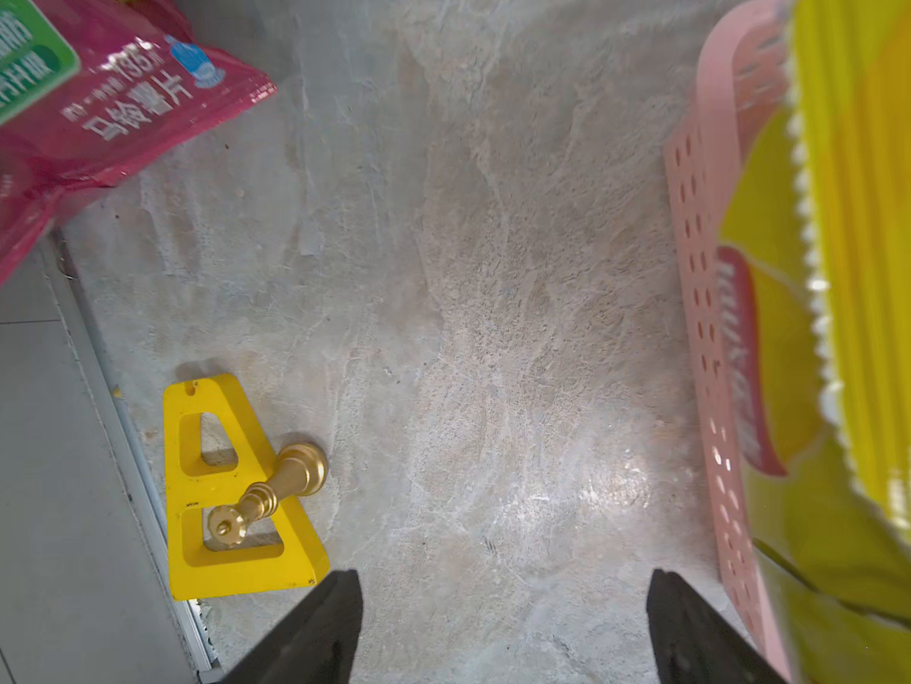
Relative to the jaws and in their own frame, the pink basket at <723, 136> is 6.9 centimetres right, 8.9 centimetres up and 8.2 centimetres forward.
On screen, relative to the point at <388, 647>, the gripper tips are higher.
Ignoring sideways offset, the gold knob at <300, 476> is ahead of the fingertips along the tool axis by 11.2 centimetres.
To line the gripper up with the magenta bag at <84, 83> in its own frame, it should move 16.6 centimetres left and 10.7 centimetres up.
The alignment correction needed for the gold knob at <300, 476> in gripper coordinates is 11.5 centimetres left and 7.0 centimetres down.
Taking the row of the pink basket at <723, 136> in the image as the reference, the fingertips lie below it.
